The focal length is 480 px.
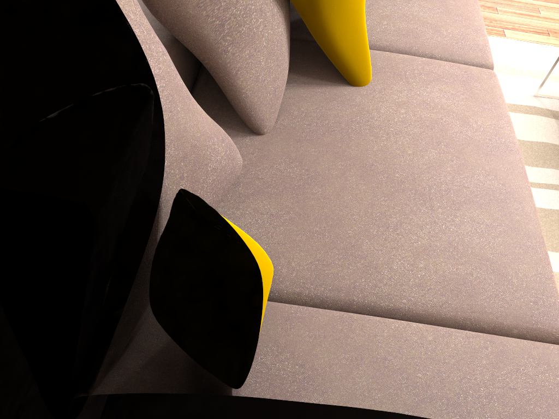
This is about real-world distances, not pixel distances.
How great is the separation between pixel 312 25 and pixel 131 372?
3.23 ft

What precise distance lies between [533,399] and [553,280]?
1.06ft

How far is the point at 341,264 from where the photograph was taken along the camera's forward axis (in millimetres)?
1080

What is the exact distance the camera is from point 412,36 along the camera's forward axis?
5.57 feet

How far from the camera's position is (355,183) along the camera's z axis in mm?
1210

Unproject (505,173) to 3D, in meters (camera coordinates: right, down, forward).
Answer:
(0.61, -0.10, 1.31)

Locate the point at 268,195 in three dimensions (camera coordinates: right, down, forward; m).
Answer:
(-0.03, -0.04, 1.18)

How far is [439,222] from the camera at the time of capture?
1163 mm

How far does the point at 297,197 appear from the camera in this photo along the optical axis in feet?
3.87

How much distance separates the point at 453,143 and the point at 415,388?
0.71m

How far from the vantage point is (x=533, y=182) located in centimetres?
210

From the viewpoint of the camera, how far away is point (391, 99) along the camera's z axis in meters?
1.43

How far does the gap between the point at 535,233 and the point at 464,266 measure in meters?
0.24

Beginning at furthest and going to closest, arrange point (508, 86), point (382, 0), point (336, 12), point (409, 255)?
point (508, 86) → point (382, 0) → point (336, 12) → point (409, 255)

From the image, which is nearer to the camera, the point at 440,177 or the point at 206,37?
the point at 206,37

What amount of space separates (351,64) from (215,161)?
0.60m

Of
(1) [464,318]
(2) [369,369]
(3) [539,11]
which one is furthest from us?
(3) [539,11]

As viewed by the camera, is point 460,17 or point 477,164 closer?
point 477,164

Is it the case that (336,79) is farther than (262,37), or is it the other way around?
(336,79)

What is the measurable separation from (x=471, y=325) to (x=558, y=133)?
1.70 metres

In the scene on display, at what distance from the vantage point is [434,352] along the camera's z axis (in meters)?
0.97

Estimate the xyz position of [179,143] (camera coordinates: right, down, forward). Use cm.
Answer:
(-19, -12, 90)

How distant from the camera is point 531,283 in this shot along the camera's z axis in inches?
43.3
